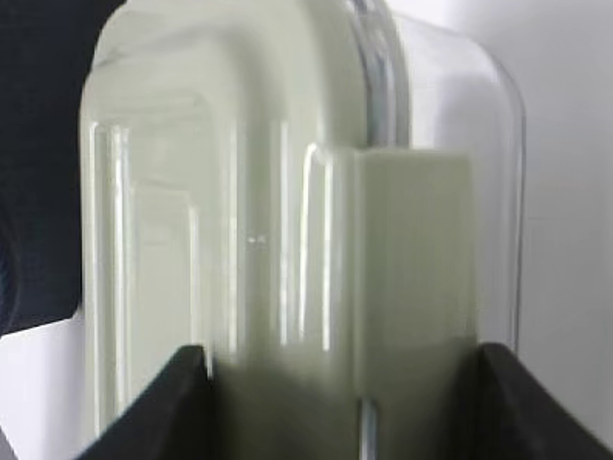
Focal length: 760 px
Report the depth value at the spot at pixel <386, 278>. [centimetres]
approx. 9.3 centimetres
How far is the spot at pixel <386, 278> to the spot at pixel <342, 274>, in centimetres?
approx. 0.6 centimetres
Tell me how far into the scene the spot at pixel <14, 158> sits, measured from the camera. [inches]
approx. 13.1 inches
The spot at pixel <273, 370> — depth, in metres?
approx. 0.099 metres
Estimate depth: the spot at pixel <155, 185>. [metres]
approx. 0.133 metres
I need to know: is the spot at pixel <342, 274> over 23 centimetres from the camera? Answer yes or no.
no
